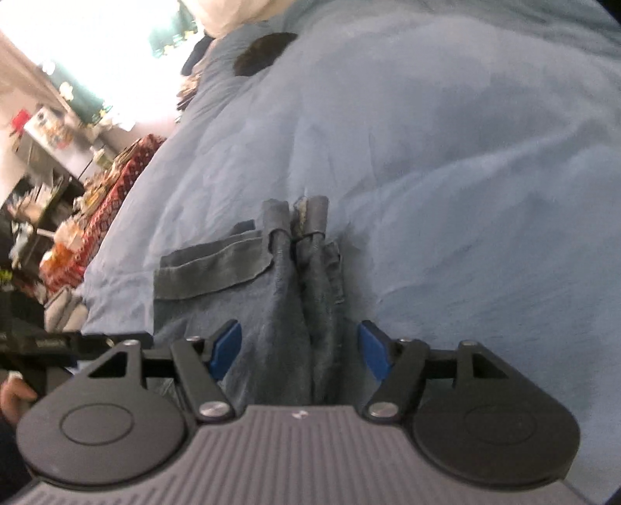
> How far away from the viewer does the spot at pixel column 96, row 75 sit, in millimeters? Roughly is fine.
1531
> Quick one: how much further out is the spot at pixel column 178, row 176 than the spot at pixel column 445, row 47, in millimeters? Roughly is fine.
337
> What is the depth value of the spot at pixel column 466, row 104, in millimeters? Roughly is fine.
174
